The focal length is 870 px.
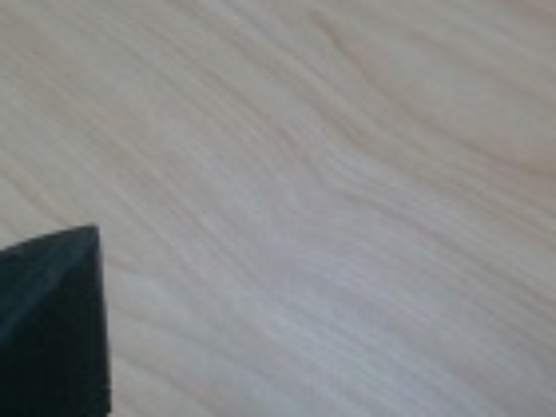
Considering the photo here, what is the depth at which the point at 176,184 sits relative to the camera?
0.220m

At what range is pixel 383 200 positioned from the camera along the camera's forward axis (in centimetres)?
21.1

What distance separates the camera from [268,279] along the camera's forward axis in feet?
0.653

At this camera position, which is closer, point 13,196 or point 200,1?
point 13,196

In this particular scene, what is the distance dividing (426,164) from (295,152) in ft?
0.111

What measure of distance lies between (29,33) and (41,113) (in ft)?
0.114

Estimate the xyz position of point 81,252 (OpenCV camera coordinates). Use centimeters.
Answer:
(-2.1, 0.5, 9.3)

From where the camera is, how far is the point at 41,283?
0.084 m

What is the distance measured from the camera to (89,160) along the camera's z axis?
227mm

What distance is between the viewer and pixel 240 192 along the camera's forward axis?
0.217 m

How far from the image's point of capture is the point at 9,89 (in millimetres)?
247

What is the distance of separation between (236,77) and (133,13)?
0.044 metres

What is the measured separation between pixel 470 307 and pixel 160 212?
78mm

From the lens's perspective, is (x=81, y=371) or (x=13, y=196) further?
(x=13, y=196)

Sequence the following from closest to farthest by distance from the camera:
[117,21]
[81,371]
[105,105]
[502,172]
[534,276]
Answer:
[81,371] → [534,276] → [502,172] → [105,105] → [117,21]

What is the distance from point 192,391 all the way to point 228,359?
0.010m

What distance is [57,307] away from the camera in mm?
86

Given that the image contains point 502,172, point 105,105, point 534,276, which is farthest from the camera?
point 105,105

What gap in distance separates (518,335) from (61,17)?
0.166 metres

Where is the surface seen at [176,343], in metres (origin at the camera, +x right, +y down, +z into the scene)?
(-0.022, 0.030, 0.190)

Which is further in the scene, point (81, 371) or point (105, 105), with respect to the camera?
point (105, 105)

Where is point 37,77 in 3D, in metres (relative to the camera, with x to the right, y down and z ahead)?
(-0.067, -0.037, 0.249)

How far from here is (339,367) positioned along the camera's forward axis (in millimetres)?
183
